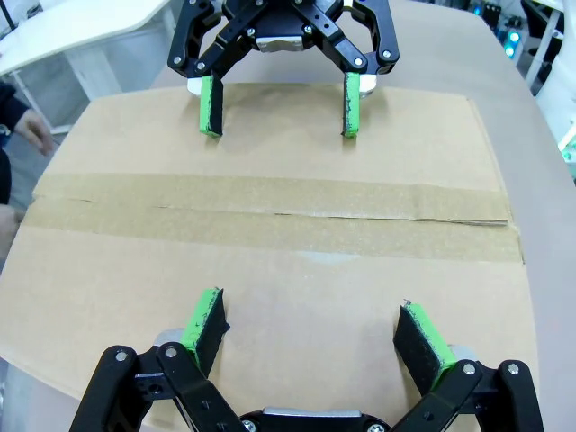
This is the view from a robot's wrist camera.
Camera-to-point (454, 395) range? 7.7 centimeters from the camera.
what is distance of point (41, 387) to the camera Close to 22.3 centimeters.
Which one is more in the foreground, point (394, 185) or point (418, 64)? Point (394, 185) is closer.
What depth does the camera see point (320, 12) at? About 17.8 centimeters.
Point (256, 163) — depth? Estimated at 19.7 centimeters.
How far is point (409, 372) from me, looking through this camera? That's 12.1 centimeters.
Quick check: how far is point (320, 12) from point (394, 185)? The distance is about 12.0 centimeters.
